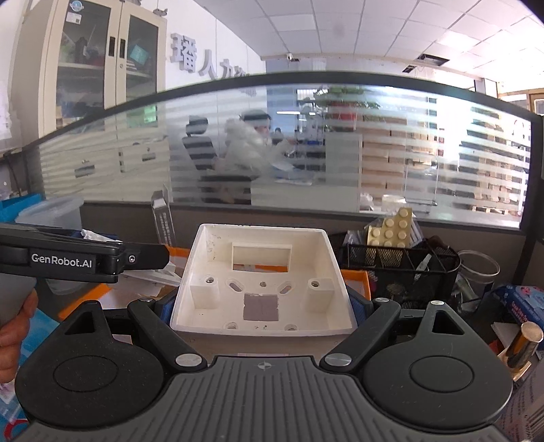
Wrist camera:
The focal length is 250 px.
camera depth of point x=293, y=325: 0.118 meters
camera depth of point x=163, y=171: 0.451 meters
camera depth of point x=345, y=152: 0.348 meters
